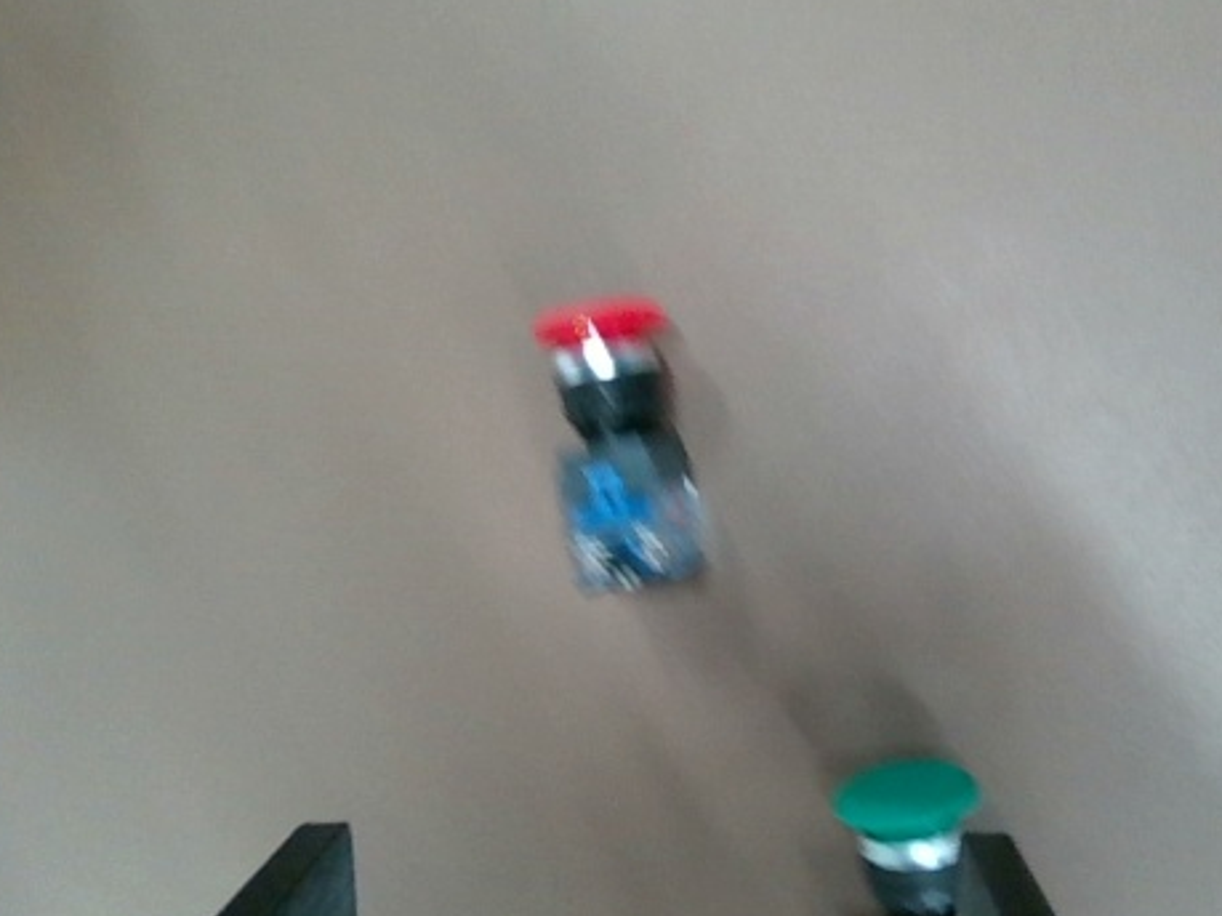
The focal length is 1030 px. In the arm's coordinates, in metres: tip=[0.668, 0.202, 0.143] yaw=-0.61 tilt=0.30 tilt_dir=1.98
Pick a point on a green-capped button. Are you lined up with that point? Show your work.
Green-capped button: pixel (901, 797)
Where the gripper would land: (817, 703)
Error right in the image ≈ 0.027 m
Error up in the image ≈ -0.021 m
Image right, in the arm's axes = (cos(yaw), sin(yaw)) = (cos(-0.61), sin(-0.61)) = (0.820, -0.573)
Image up, in the arm's axes = (-sin(yaw), cos(yaw)) = (0.573, 0.820)
Move = error right * image right + error up * image up = 0.027 * (0.820, -0.573) + (-0.021) * (0.573, 0.820) = (0.010, -0.033) m
Target = tip + move = (0.668, 0.202) + (0.010, -0.033) = (0.678, 0.169) m
Distance to move = sqrt(0.010^2 + (-0.033)^2) = 0.034 m
Lined up (within 0.02 m)? 0.034 >= 0.02, so no
